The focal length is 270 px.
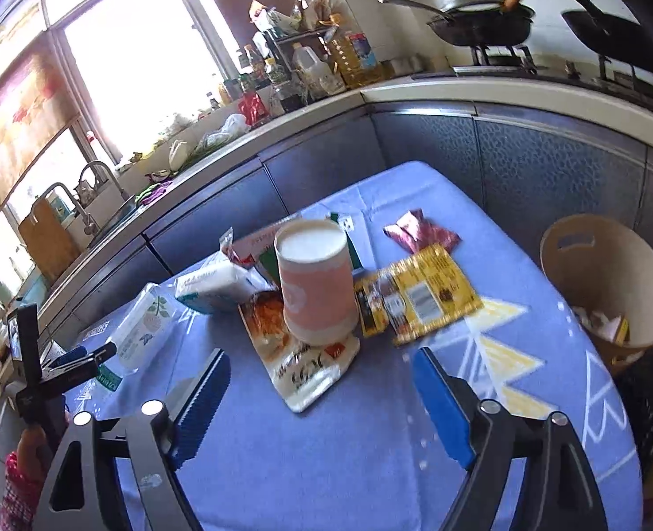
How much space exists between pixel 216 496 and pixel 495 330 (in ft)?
0.861

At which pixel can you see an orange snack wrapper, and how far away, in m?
(302, 372), 0.212 m

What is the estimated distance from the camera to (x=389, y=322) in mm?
220

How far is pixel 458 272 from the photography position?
8.74 inches

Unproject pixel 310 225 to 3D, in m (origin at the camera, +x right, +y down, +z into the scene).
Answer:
(-0.012, -0.031, 0.207)

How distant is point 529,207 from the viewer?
443mm

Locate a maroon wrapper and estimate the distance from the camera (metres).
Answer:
(417,231), 0.265 metres

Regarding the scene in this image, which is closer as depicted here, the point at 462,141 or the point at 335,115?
the point at 462,141

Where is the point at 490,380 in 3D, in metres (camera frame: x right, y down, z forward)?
(0.114, 0.077, 0.150)

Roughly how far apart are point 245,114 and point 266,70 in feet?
0.702

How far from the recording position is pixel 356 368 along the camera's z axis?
20.3 cm

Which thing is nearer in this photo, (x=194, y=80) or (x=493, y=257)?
(x=493, y=257)

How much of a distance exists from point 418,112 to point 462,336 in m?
0.610

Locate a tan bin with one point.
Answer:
(559, 248)

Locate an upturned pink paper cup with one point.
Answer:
[318,284]

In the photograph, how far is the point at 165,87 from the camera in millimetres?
900

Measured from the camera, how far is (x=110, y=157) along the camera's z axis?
90.8 centimetres

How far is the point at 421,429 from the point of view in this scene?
0.485ft

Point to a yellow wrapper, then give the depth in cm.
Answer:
[422, 297], 22.1 cm

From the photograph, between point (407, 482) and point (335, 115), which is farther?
point (335, 115)

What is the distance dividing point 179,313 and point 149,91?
1194 mm

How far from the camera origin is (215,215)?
2.267 ft
